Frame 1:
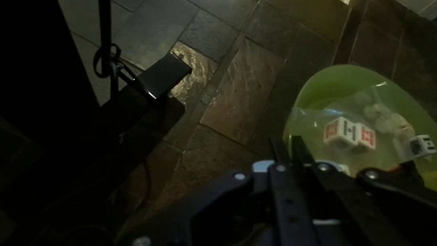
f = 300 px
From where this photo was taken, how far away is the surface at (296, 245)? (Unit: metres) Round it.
0.07 meters
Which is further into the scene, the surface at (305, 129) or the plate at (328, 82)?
the plate at (328, 82)
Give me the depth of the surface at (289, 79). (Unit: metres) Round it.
0.84 meters
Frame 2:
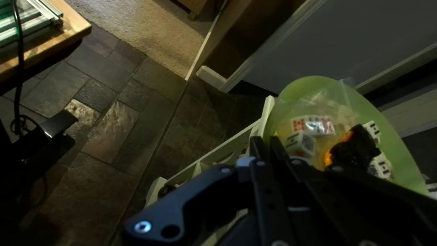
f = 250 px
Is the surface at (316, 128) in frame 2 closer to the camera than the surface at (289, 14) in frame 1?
yes
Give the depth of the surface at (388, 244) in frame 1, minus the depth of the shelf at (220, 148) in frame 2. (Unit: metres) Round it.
-0.57 meters
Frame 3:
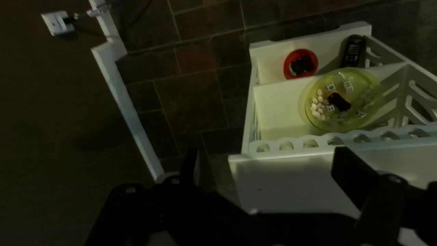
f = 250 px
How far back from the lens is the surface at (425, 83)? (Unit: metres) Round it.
0.53 meters
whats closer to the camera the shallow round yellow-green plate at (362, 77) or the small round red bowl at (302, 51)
the shallow round yellow-green plate
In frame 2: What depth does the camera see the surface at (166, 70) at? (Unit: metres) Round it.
1.46 meters
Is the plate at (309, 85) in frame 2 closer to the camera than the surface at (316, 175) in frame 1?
no
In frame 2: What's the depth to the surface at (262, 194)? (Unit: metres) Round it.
0.10 meters
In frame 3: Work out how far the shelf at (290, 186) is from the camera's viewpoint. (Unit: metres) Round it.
0.41 meters
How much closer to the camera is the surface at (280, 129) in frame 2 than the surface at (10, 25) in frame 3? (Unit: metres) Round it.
0.56 meters
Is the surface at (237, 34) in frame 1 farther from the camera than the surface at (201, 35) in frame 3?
no
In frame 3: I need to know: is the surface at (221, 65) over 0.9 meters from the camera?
yes
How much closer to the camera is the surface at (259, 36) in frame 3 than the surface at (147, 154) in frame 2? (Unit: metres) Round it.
0.19 meters
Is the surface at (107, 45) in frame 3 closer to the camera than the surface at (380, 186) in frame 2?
no
